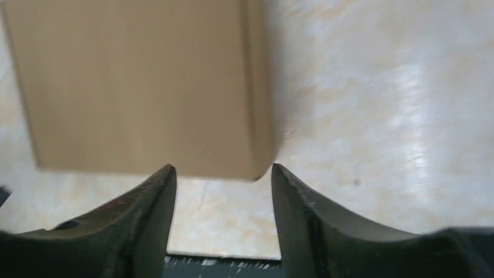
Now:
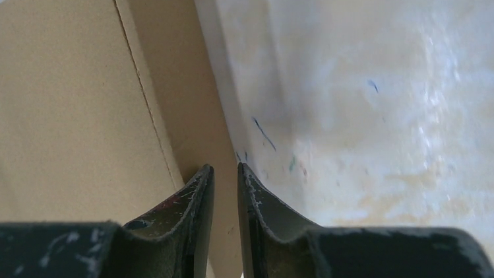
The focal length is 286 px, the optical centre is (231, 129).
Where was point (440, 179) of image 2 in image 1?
out of view
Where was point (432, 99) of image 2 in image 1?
out of view
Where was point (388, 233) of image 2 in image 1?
on the gripper
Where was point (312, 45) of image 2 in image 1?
out of view
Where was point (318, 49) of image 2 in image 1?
out of view
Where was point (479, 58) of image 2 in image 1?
out of view
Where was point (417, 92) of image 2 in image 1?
out of view
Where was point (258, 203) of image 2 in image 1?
on the gripper
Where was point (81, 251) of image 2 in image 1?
on the gripper
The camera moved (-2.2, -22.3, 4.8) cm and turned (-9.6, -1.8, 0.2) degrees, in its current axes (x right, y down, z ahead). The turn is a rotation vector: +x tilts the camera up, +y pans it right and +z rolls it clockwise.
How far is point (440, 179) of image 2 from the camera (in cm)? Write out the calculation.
Match in image 1: out of view, so can't triangulate
Depth ≈ 15.0 cm
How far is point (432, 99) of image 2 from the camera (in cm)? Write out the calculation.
Match in image 1: out of view, so can't triangulate
Depth ≈ 13.7 cm
